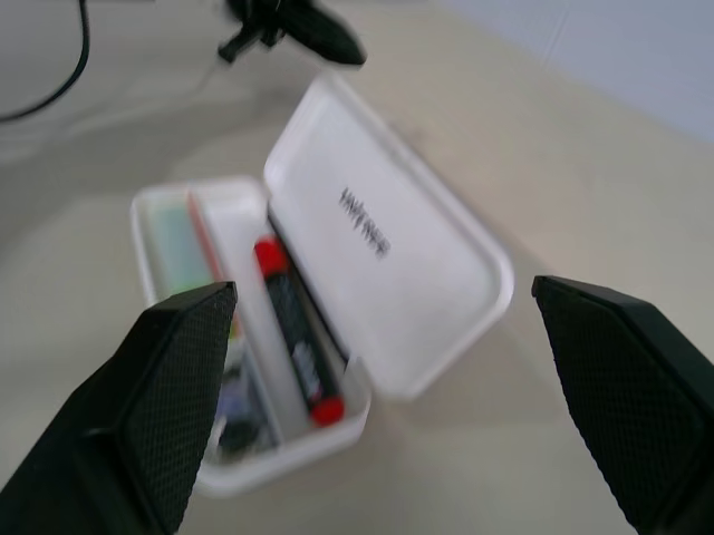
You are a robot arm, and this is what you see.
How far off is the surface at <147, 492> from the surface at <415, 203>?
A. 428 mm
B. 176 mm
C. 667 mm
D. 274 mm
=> B. 176 mm
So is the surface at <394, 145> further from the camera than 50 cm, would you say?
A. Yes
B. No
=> B. No
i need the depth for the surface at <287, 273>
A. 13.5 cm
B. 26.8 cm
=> B. 26.8 cm
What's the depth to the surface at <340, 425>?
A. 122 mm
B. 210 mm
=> B. 210 mm
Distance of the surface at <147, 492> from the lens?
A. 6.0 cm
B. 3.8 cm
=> A. 6.0 cm
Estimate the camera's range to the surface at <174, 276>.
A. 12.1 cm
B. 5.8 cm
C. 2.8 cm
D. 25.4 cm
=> D. 25.4 cm
